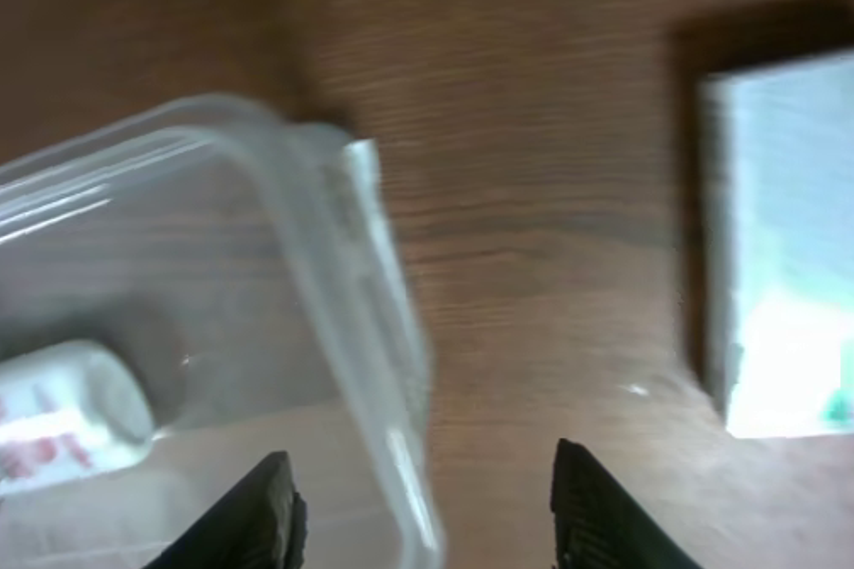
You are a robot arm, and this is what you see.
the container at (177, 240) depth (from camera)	23 centimeters
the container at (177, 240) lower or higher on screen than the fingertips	higher
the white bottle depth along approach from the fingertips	11 centimeters
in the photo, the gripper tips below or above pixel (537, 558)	above
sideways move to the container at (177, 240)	left by 9 centimeters
